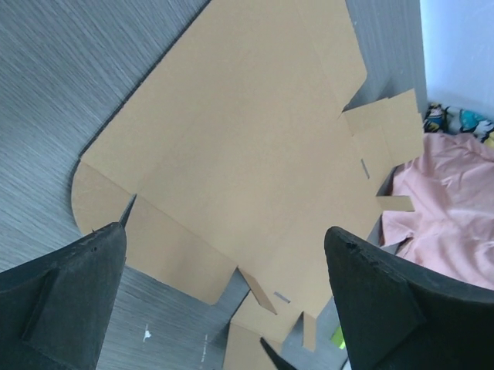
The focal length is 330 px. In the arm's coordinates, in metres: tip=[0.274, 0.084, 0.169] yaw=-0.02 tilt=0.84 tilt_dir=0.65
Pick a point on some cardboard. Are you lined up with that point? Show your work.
Cardboard: at (252, 167)
Going straight down, the gripper lands at: (93, 153)
Offset right in the image ~ 0.174 m
Offset up in the image ~ -0.052 m
Image right, in the arm's axes = (cos(yaw), sin(yaw)) = (cos(-0.02), sin(-0.02)) = (1.000, -0.020)
Image up, in the arm's axes = (-sin(yaw), cos(yaw)) = (0.020, 1.000)
Move = offset right * image right + offset up * image up = 0.174 * (1.000, -0.020) + (-0.052) * (0.020, 1.000) = (0.173, -0.055) m
New position = tip + move = (0.274, 0.084) + (0.173, -0.055) = (0.447, 0.029) m
Distance to move = sqrt(0.173**2 + (-0.055)**2) = 0.182 m
Lined up (within 0.02 m)? 0.182 >= 0.02, so no
